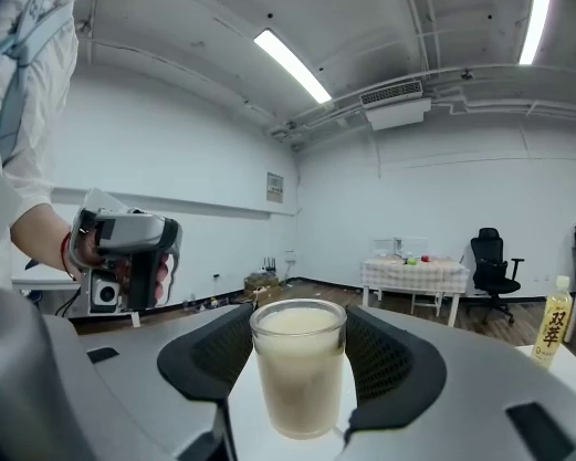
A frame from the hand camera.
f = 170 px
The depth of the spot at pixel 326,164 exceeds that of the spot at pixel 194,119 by 4.3 feet.
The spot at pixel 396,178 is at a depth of 8.0 feet.
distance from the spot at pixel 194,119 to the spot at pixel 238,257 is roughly 7.3 feet
